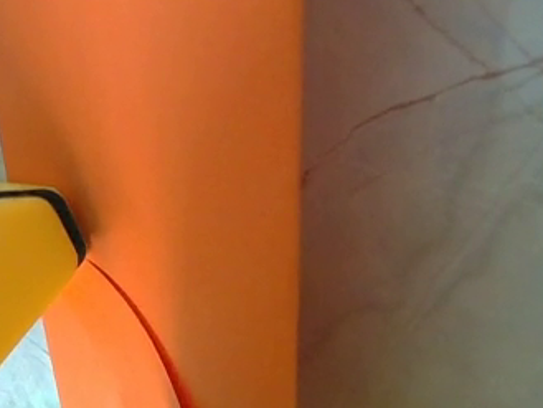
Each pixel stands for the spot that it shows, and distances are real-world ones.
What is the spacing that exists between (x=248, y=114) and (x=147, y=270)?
0.04 meters

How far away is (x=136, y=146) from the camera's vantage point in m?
0.10

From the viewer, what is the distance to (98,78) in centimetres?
9.9

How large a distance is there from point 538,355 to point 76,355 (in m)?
0.10

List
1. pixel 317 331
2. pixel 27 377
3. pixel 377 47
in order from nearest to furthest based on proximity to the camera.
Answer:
1. pixel 377 47
2. pixel 317 331
3. pixel 27 377

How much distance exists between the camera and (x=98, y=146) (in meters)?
0.10

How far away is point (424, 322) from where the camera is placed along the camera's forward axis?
0.08 metres

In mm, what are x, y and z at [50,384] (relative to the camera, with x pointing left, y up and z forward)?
(56, -45, 156)

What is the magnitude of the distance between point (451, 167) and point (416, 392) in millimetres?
31

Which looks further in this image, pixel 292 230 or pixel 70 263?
pixel 70 263

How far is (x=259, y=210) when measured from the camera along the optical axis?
8.6cm

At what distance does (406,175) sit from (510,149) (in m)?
0.01

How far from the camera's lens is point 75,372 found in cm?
14.0

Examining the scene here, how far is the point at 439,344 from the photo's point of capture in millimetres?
81

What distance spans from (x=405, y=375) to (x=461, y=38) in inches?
1.69

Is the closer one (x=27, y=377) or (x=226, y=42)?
(x=226, y=42)

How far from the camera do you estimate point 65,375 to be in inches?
5.69

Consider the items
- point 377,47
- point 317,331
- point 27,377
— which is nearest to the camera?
point 377,47

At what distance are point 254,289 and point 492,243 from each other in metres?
0.03

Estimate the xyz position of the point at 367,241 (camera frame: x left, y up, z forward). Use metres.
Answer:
(-0.012, -0.005, 0.082)

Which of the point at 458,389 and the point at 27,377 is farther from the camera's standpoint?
the point at 27,377

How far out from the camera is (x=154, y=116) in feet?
0.30

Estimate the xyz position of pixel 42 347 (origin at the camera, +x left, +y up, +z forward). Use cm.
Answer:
(5.6, -3.5, 15.1)
